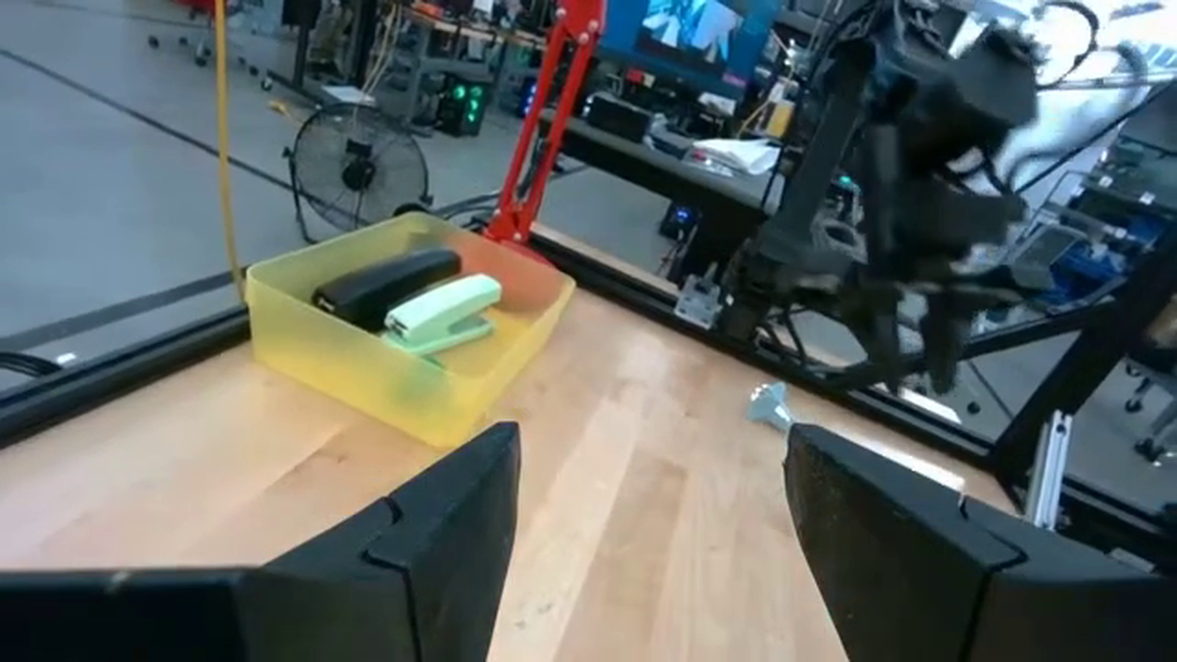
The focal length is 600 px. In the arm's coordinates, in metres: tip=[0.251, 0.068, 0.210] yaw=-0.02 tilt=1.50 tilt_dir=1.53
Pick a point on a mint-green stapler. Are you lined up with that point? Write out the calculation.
Mint-green stapler: at (434, 322)
Going straight down, the gripper lands: below the image
Offset right in the image ~ -0.097 m
Offset up in the image ~ 0.375 m
Image right, in the arm's axes = (cos(yaw), sin(yaw)) = (cos(-0.02), sin(-0.02)) = (1.000, -0.020)
Image up, in the arm's axes = (-sin(yaw), cos(yaw)) = (0.020, 1.000)
Move = offset right * image right + offset up * image up = -0.097 * (1.000, -0.020) + 0.375 * (0.020, 1.000) = (-0.089, 0.377) m
Goal = tip + move = (0.251, 0.068) + (-0.089, 0.377) = (0.162, 0.445) m
Distance to move = sqrt((-0.089)**2 + 0.377**2) = 0.387 m
Lined up (within 0.02 m)? 0.387 >= 0.02, so no
